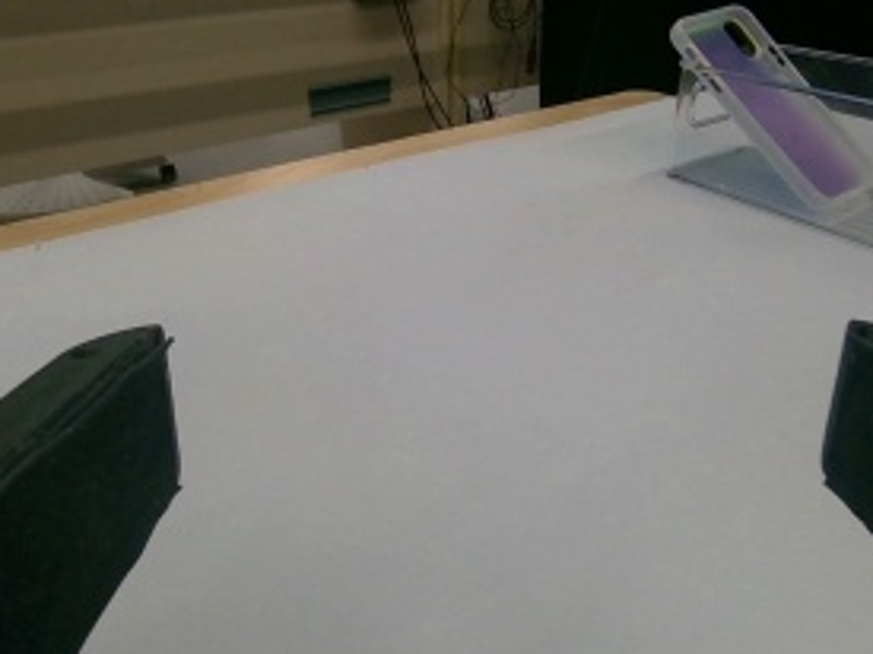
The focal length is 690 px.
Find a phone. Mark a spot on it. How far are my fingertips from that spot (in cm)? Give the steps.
Where the fingertips would meet: pixel (485, 353), depth ≈ 11.4 cm
Phone: pixel (725, 46), depth ≈ 43.0 cm
Ahead = object depth - fingertip depth = 43.0 - 11.4 = 31.6 cm
Right of the fingertips ≈ 17.8 cm
Down from the fingertips ≈ -17.2 cm
Straight-line distance = √(ahead² + right² + down²) = √(31.6² + 17.8² + (-17.2)²) = 40.1 cm
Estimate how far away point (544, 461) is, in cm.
22.9
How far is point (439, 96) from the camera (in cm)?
170.5
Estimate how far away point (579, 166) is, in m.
0.47
